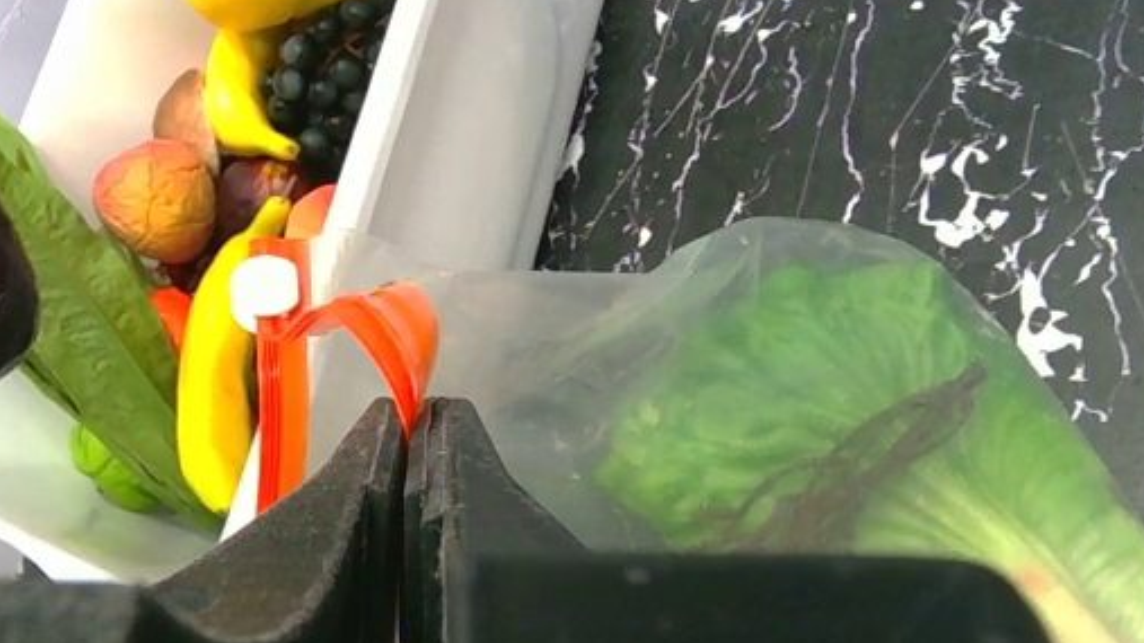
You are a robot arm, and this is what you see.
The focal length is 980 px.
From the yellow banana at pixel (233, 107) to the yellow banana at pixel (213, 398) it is 17cm.
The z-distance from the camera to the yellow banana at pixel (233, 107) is 54cm.
